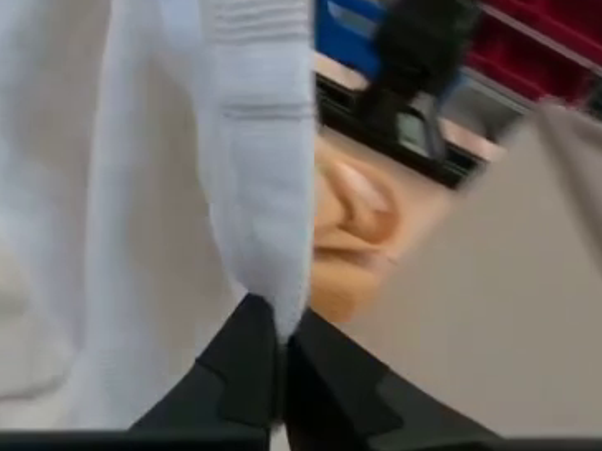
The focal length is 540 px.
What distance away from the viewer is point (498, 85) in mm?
3452

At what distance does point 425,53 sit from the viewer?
52.2 cm

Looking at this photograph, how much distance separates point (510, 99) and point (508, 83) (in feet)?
0.350

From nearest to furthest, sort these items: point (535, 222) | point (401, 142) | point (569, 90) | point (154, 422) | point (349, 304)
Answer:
point (154, 422) → point (535, 222) → point (349, 304) → point (401, 142) → point (569, 90)

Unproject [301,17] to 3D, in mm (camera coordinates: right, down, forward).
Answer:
(0, -37, 97)

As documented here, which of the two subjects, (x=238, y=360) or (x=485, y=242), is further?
(x=485, y=242)

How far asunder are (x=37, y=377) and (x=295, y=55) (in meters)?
0.193

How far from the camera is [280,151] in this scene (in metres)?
0.101

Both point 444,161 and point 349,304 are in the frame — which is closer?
point 349,304

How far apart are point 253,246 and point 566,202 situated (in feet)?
0.473

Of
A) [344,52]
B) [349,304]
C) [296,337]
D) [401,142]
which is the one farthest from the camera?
[344,52]

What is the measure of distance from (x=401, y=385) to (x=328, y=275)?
0.297 meters

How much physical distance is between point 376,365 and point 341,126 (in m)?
0.513

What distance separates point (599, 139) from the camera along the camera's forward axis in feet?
0.801

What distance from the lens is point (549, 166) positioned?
0.717 feet

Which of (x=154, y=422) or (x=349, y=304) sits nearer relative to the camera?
(x=154, y=422)

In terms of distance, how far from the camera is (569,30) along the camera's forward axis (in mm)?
3245

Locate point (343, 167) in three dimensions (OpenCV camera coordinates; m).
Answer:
(0.031, -0.046, 0.433)

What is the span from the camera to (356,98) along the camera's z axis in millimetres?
588

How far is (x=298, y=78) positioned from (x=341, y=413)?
0.060 meters

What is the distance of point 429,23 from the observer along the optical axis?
0.509m

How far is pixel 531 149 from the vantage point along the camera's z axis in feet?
0.753

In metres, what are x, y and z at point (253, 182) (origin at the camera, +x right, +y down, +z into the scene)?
(-0.009, -0.008, 0.103)
